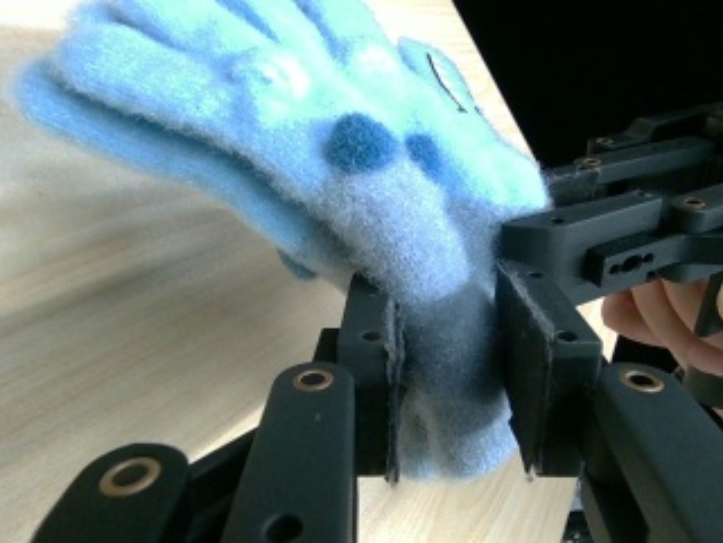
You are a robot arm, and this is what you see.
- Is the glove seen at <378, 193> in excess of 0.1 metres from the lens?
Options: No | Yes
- No
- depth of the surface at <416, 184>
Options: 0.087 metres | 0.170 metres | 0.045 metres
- 0.087 metres
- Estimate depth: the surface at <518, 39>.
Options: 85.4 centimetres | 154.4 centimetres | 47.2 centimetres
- 47.2 centimetres
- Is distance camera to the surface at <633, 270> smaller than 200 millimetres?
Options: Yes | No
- Yes
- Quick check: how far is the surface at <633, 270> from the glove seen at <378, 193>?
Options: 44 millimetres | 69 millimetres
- 69 millimetres
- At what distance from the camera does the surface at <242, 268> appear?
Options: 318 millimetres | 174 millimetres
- 174 millimetres
